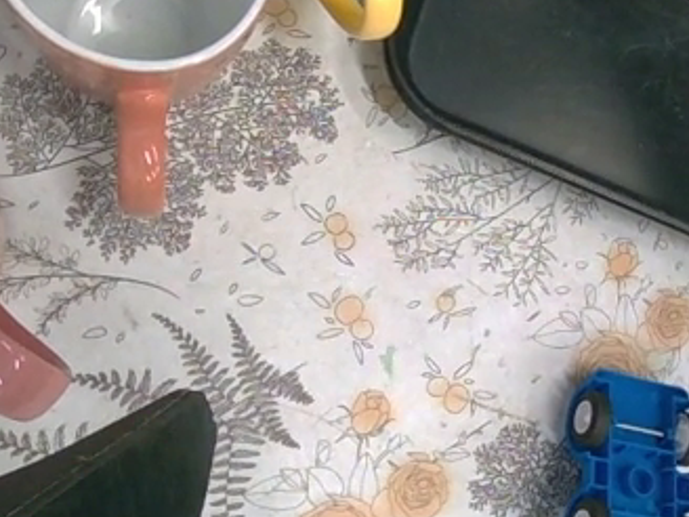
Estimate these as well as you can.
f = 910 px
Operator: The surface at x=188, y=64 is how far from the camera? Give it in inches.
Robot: 11.0 in
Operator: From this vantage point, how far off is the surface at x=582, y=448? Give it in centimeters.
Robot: 38.4 cm
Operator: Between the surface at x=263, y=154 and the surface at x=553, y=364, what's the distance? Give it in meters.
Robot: 0.158 m
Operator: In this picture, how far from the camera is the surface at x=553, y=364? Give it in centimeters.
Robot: 40.4 cm
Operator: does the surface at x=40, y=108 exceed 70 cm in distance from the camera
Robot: No
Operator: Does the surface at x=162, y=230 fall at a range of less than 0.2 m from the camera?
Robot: No
